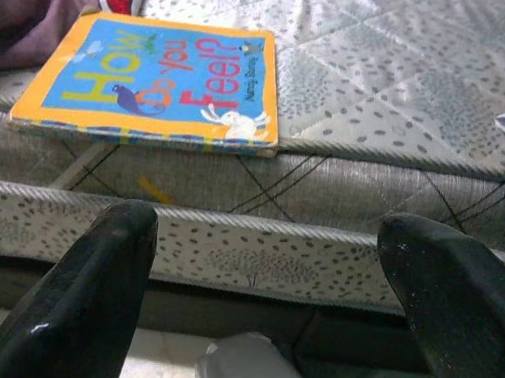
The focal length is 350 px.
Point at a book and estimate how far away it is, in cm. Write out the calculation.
Pixel: (152, 82)
Endpoints: (43, 66), (276, 95)
Span in pixels = √((276 − 43)² + (95 − 66)²) = 235 px
Physical span ≈ 18.7 cm
Distance = focal length × physical span / span in pixels = 350 × 18.7 / 235 = 27.9 cm
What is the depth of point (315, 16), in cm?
39.7
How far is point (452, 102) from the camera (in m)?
0.308
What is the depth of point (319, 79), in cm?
31.9
